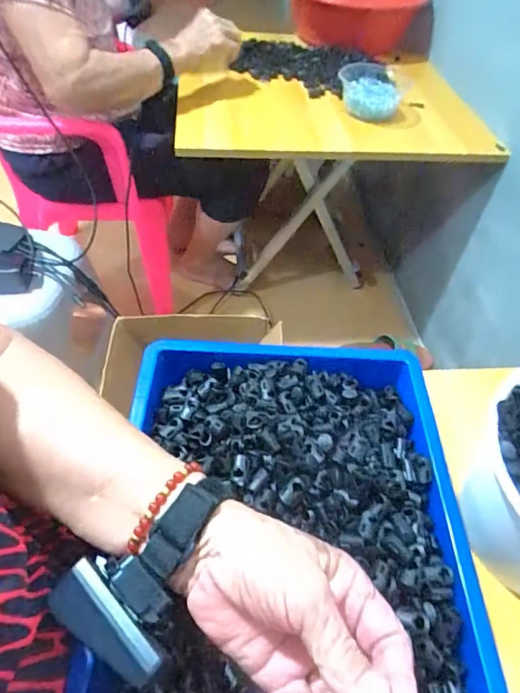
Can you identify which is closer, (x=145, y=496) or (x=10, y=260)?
(x=145, y=496)

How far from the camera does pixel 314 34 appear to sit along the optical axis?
1.074 metres

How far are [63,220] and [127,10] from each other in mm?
491

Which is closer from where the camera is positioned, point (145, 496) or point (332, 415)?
point (145, 496)

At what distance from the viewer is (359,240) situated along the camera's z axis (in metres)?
1.194

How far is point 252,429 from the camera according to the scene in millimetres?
340

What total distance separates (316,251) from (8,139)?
2.475 feet

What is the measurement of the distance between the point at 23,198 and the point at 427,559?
1074 mm

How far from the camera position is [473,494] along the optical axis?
0.376 meters

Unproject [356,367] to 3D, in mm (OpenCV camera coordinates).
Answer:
(89, 20, 412)

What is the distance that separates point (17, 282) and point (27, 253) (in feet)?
0.220

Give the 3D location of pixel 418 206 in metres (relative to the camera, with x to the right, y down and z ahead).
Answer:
(0.386, -0.341, 1.087)

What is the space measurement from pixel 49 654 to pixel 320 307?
1201 mm

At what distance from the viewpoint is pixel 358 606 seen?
0.819 ft

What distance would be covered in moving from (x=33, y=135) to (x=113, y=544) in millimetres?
804

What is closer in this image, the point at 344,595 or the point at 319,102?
the point at 344,595

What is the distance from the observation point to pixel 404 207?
109.3 cm

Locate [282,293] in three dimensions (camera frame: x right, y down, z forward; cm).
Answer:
(6.7, -15.9, 135.2)

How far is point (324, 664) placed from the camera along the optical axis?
0.705ft

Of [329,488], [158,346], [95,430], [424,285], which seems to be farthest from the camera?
[424,285]

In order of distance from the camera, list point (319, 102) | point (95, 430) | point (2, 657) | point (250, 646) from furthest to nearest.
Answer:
point (319, 102) → point (95, 430) → point (250, 646) → point (2, 657)

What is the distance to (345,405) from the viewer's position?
375 millimetres

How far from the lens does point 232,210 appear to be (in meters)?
0.999
